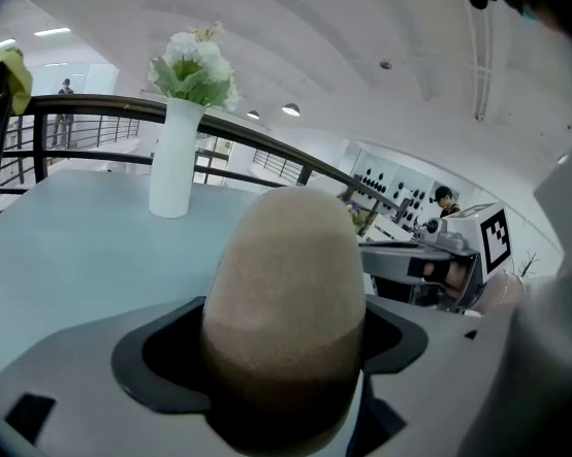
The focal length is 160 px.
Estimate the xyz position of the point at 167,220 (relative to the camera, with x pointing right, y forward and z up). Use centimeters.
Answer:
(-24.5, 27.4, 1.4)

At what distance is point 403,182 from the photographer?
11.951 ft

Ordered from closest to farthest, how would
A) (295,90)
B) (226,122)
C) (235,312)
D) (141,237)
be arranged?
(235,312), (141,237), (226,122), (295,90)

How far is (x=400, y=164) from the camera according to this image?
359.9 centimetres

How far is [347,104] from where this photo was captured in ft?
10.617

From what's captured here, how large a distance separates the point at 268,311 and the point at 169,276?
0.195 meters

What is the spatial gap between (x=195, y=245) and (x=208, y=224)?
8.2cm

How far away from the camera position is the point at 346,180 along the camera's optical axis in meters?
1.170

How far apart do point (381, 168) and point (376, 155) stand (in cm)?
41.8

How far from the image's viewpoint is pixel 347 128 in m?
3.435

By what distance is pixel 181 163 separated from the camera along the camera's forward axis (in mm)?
250

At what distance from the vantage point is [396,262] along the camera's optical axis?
0.131 metres

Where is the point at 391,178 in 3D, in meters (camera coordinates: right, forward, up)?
(2.997, 3.838, 1.349)

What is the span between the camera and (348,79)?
2644mm

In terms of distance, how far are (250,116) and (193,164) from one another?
6.304 m

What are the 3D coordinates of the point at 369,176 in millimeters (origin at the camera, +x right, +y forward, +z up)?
(2539, 4312, 1533)

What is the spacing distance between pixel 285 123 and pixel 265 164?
169.0 centimetres

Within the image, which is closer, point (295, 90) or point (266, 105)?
point (295, 90)

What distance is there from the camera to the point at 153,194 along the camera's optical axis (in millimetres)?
249

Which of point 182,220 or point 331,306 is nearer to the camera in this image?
point 331,306

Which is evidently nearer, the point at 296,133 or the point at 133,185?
the point at 133,185

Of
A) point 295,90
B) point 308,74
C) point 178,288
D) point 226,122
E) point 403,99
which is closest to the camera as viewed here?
point 178,288

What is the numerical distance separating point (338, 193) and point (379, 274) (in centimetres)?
362.9
